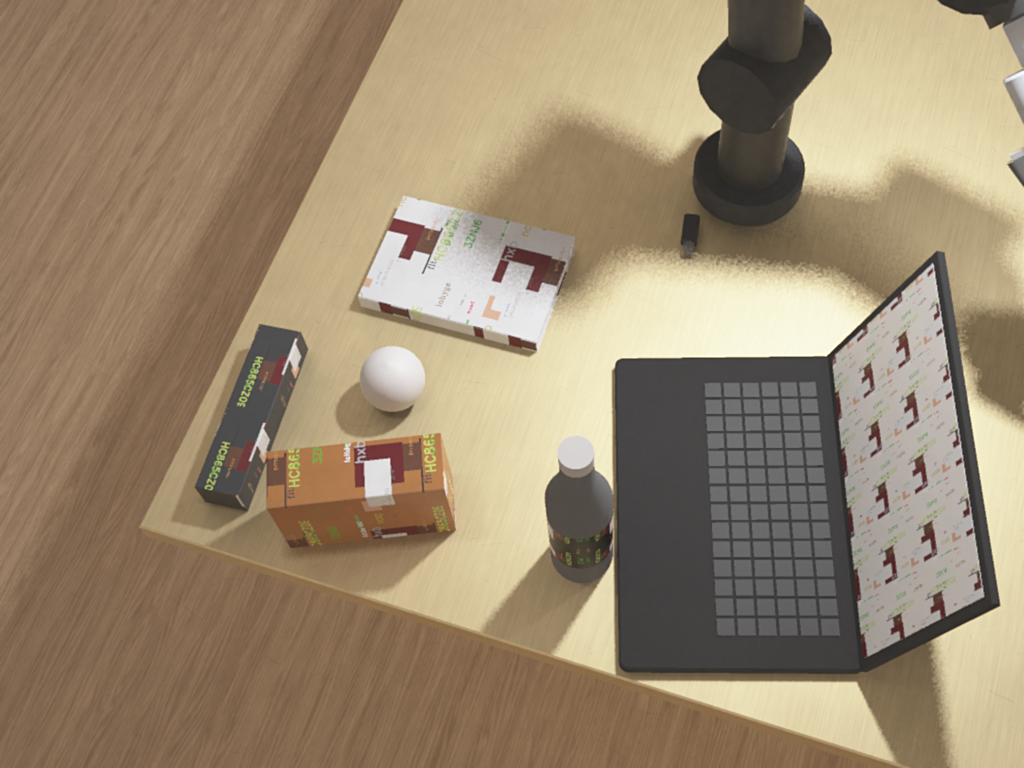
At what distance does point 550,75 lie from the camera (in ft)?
5.03

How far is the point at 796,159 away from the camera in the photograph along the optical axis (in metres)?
1.41

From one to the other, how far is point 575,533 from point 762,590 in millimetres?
207

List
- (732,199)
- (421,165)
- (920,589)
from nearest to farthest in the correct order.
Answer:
(920,589) < (732,199) < (421,165)

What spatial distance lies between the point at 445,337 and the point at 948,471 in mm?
540

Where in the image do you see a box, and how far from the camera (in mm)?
[252,418], 1297 mm

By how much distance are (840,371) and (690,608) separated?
28.6 centimetres

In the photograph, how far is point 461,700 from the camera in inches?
76.05

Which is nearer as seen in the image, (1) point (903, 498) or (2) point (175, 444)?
(1) point (903, 498)

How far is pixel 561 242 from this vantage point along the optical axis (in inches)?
54.87

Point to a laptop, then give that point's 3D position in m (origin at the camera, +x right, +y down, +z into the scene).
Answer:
[802, 500], at (0.280, 0.112, 1.242)

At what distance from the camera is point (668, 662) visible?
1178mm

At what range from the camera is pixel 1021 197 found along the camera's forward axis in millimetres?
1404

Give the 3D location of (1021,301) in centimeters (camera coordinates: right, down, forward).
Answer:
(53.1, -8.6, 134.3)

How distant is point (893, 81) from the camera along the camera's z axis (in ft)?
4.89

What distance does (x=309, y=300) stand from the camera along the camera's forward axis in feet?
4.61

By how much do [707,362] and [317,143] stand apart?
1342 mm

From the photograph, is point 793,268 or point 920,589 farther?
point 793,268

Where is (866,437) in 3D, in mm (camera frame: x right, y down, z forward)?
(334, 50, 1214)
